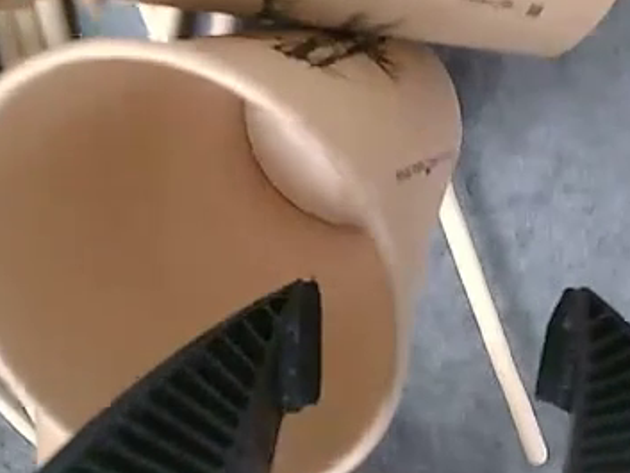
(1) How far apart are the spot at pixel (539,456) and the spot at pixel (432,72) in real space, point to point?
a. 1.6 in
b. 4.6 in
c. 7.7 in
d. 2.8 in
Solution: b
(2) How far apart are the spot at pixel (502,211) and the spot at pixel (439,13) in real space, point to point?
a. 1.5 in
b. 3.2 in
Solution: b
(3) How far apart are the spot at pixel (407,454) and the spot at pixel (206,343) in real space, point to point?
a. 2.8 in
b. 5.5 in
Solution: b
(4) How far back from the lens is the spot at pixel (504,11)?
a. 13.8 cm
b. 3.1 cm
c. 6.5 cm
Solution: a
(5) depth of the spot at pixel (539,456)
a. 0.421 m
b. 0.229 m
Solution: b
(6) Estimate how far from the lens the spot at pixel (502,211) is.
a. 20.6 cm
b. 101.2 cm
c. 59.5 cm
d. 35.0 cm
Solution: a
